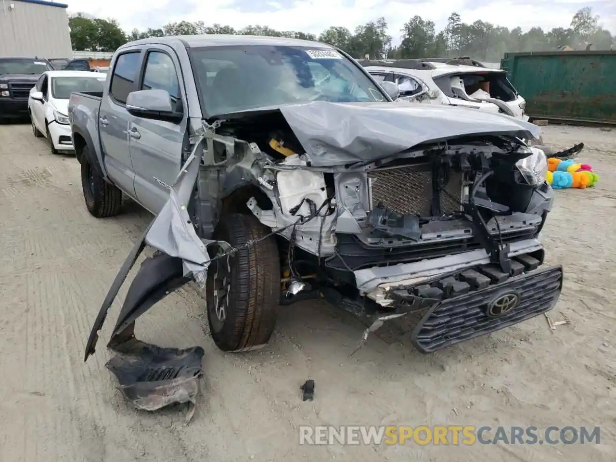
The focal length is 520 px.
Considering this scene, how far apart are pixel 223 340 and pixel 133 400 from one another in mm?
624

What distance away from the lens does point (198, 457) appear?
8.25 feet

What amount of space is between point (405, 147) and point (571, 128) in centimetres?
1326

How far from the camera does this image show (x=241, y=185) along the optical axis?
310 centimetres

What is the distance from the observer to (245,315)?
298cm

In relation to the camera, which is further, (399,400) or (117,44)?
(117,44)

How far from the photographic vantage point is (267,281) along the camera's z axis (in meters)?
2.97

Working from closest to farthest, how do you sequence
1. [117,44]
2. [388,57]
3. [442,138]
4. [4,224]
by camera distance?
1. [442,138]
2. [4,224]
3. [388,57]
4. [117,44]

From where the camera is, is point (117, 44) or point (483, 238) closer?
point (483, 238)

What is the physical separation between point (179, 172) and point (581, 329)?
2.97 m

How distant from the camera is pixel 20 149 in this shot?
11016 millimetres

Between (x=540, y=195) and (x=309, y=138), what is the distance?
1578 mm

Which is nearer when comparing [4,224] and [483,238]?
[483,238]

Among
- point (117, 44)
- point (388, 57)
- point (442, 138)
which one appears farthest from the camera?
point (117, 44)

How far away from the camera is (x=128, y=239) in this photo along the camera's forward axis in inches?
216

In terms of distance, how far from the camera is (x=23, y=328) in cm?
366

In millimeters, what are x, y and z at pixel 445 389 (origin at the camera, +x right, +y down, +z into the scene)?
(790, 912, 2961)

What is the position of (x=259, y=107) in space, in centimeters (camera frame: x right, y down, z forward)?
(-34, -86, 359)

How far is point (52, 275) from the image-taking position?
4.57m

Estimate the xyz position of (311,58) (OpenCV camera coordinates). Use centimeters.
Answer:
(3, -141, 421)

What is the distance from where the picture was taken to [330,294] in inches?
119

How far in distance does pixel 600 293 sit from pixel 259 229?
2.84 metres

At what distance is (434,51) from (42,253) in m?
40.3
